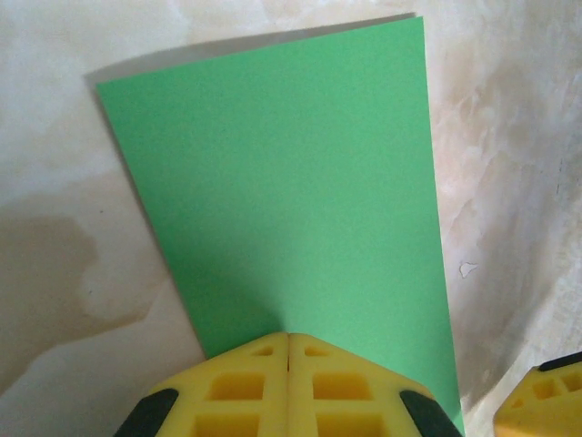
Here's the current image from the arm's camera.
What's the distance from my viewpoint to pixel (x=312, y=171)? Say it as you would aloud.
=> Nine centimetres.
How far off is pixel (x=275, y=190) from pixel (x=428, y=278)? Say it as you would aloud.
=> Eight centimetres.
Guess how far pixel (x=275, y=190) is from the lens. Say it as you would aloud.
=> Nine centimetres.
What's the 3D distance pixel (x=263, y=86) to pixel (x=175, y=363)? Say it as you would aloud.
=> Six centimetres.
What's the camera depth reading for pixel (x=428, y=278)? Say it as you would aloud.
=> Fourteen centimetres.
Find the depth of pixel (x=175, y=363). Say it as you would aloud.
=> Eight centimetres.
